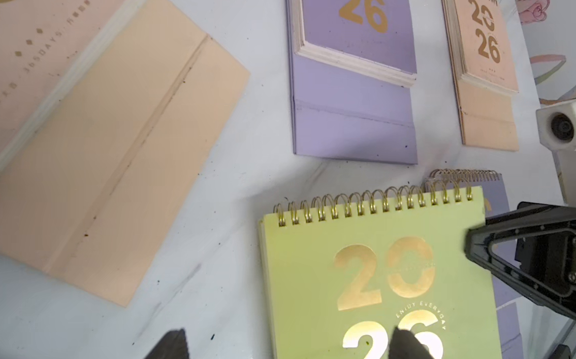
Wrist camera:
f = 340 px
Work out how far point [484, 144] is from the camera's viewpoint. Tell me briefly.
Roughly 429 mm.
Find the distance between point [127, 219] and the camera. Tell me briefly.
About 176 mm from the camera.
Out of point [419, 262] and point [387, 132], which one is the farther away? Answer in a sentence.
My answer is point [387, 132].
